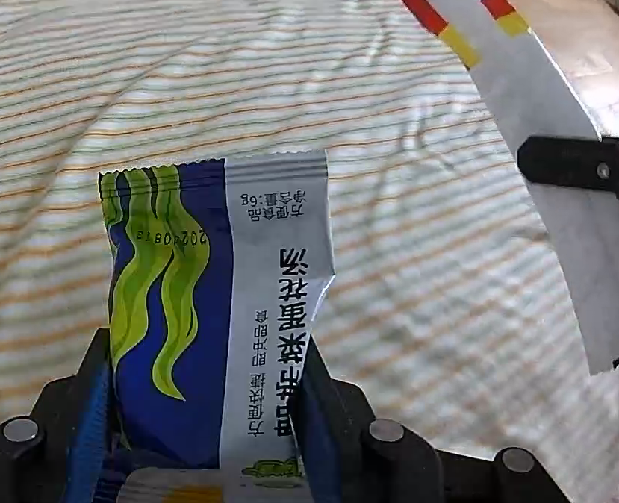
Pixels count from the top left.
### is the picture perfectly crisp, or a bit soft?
it's a bit soft and grainy, though the larger printed text can still be made out.

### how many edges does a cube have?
a cube has 12 edges.

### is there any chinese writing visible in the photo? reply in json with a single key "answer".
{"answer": "yes"}

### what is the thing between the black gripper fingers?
a soup packet

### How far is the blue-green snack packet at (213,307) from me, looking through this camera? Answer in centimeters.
10 cm

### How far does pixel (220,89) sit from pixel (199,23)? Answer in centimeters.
7 cm

